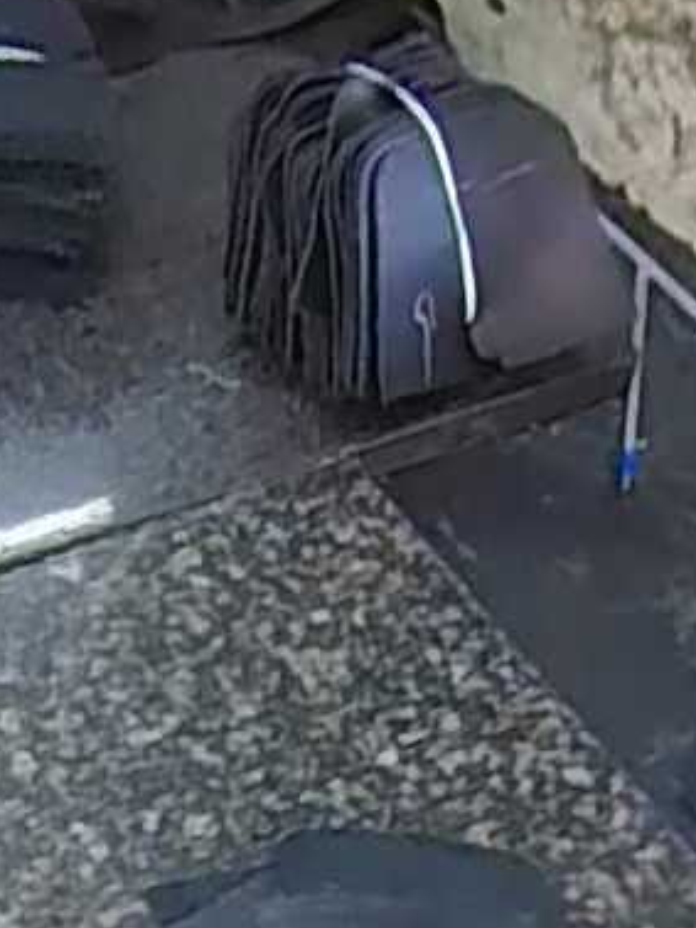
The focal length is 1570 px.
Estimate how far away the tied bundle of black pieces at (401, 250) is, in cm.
51.6
